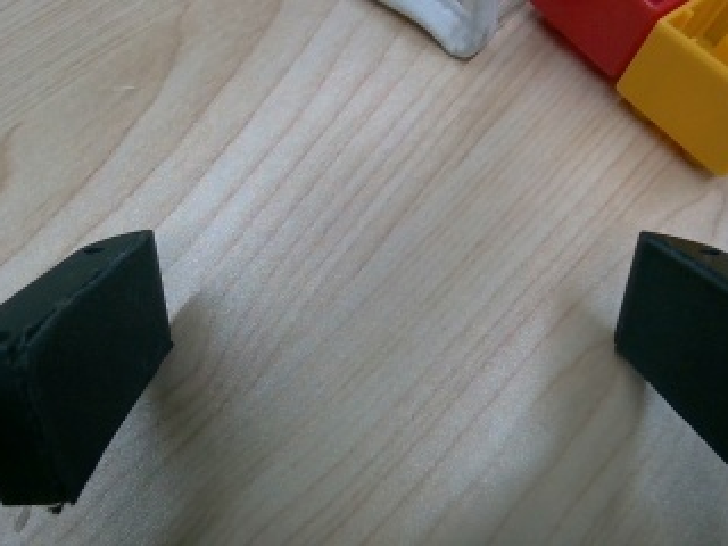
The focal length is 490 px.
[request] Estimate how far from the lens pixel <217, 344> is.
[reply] 9.5 cm
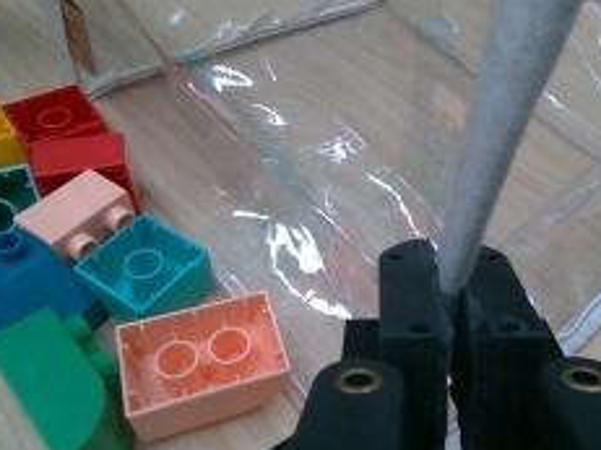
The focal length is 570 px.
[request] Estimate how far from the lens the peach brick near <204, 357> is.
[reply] 18.5 cm
